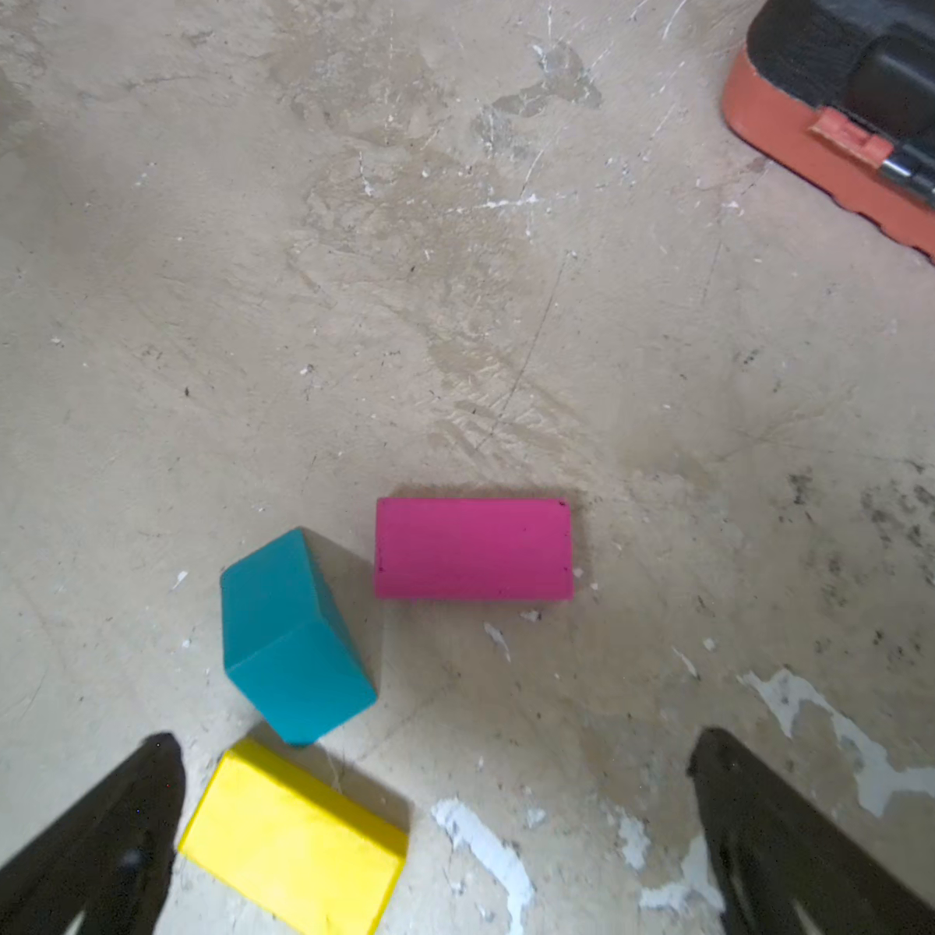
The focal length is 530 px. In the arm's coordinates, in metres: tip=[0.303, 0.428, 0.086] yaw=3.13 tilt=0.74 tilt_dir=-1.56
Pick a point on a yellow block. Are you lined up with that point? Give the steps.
Yellow block: at (276, 835)
Spot straight below the gripper: (432, 702)
Error right in the image ≈ -0.043 m
Error up in the image ≈ -0.030 m
Image right, in the arm's axes = (cos(yaw), sin(yaw)) = (cos(3.13), sin(3.13)) = (-1.000, 0.012)
Image up, in the arm's axes = (-sin(yaw), cos(yaw)) = (-0.012, -1.000)
Move = error right * image right + error up * image up = -0.043 * (-1.000, 0.012) + (-0.030) * (-0.012, -1.000) = (0.043, 0.029) m
Target = tip + move = (0.303, 0.428) + (0.043, 0.029) = (0.346, 0.457) m
Length of the move = sqrt(0.043^2 + 0.029^2) = 0.052 m
Lined up (within 0.02 m)? 0.052 >= 0.02, so no
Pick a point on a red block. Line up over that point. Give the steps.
Red block: at (459, 550)
Spot straight below the gripper: (432, 702)
Error right in the image ≈ 0.009 m
Error up in the image ≈ 0.042 m
Image right, in the arm's axes = (cos(yaw), sin(yaw)) = (cos(3.13), sin(3.13)) = (-1.000, 0.012)
Image up, in the arm's axes = (-sin(yaw), cos(yaw)) = (-0.012, -1.000)
Move = error right * image right + error up * image up = 0.009 * (-1.000, 0.012) + 0.042 * (-0.012, -1.000) = (-0.010, -0.042) m
Target = tip + move = (0.303, 0.428) + (-0.010, -0.042) = (0.293, 0.386) m
Length of the move = sqrt((-0.010)^2 + (-0.042)^2) = 0.043 m
Lined up before the move (within 0.02 m)? 0.043 >= 0.02, so no
